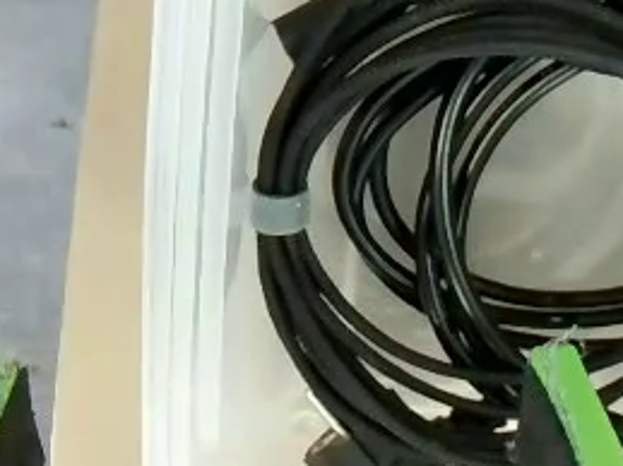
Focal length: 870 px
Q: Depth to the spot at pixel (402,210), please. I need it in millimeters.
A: 262 millimeters
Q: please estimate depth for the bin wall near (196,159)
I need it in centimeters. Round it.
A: 16 centimeters
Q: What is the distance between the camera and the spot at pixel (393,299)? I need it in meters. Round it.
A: 0.27 meters
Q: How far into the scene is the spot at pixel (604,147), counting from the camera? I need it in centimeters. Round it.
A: 26 centimeters
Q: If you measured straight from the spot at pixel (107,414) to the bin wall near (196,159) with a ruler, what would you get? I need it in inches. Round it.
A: 7 inches
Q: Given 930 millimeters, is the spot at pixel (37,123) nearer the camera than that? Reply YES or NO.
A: NO
